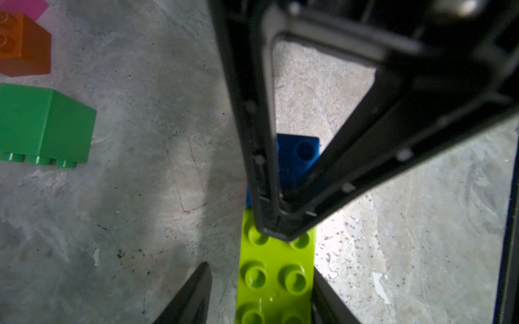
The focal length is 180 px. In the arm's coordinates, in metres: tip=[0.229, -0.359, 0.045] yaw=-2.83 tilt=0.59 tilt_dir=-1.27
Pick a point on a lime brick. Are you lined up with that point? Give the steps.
Lime brick: at (273, 283)
Going straight down, the gripper lands at: (256, 268)
Gap right in the image: about 0.007 m
Gap up in the image: about 0.003 m
Image right, in the arm's axes = (cos(yaw), sin(yaw)) = (cos(-2.83), sin(-2.83)) = (-0.952, -0.307)
Image up, in the arm's axes = (-sin(yaw), cos(yaw)) = (0.307, -0.952)
Move = gap right * image right + gap up * image up = 0.007 * (-0.952, -0.307) + 0.003 * (0.307, -0.952) = (-0.006, -0.005) m
New position = tip + move = (0.229, -0.359) + (-0.006, -0.005) = (0.223, -0.364) m
Distance to move = sqrt((-0.006)^2 + (-0.005)^2) = 0.008 m
Lined up (within 0.02 m)? 0.008 < 0.02, so yes
